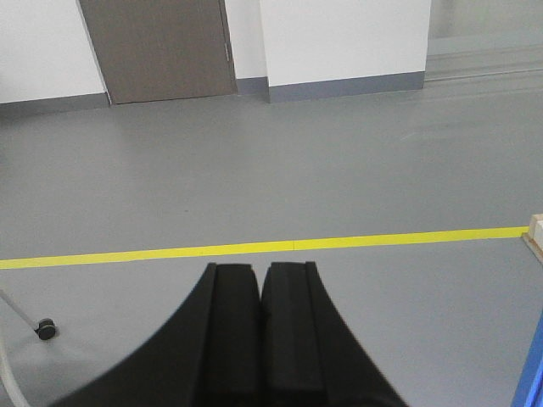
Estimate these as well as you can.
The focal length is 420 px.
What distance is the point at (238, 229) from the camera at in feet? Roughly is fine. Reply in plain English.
5ft or so.
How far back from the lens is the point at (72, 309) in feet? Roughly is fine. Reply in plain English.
That's 4ft.
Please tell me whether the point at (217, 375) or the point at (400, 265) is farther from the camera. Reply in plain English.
That's the point at (400, 265).
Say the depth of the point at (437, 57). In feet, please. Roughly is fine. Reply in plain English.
Approximately 9ft.
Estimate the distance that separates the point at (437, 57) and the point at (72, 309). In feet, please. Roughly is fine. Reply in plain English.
Best guess: 8ft.
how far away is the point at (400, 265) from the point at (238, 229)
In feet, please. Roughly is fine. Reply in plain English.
Around 2ft.
